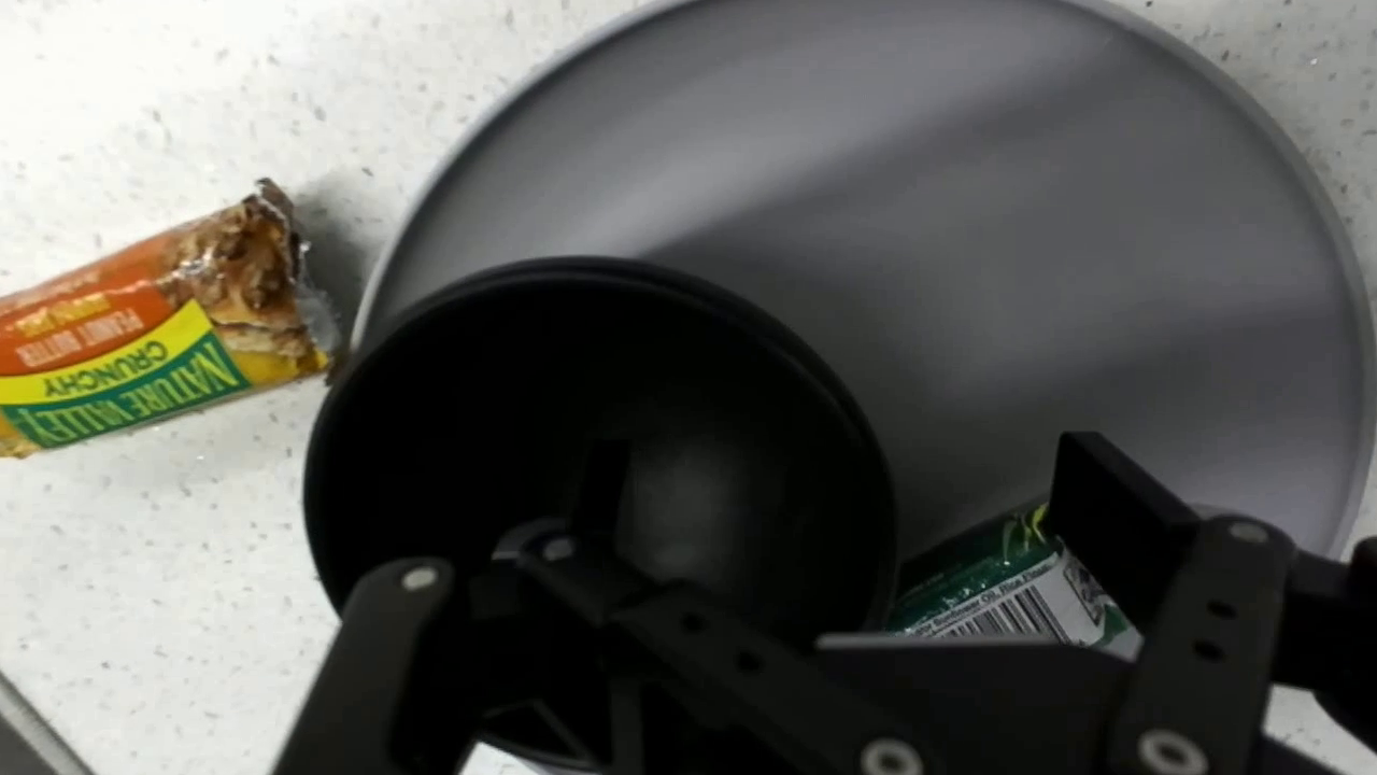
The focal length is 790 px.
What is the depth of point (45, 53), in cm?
19.1
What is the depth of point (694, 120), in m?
0.18
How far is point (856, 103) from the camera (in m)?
0.18
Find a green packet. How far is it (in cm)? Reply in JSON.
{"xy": [1001, 592], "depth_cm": 20.4}
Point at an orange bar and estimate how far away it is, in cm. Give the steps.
Pixel: (151, 335)
Edge pixels: (125, 249), (176, 415)
Apparent size = sqrt((176 - 125)^2 + (415 - 249)^2) = 174 px
Actual size: about 4.2 cm
Distance from the camera = focal length * actual size / apparent size = 790 * 4.2 / 174 = 19.1 cm
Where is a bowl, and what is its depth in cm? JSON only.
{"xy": [710, 483], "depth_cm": 20.6}
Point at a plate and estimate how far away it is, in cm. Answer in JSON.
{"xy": [967, 216], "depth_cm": 19.2}
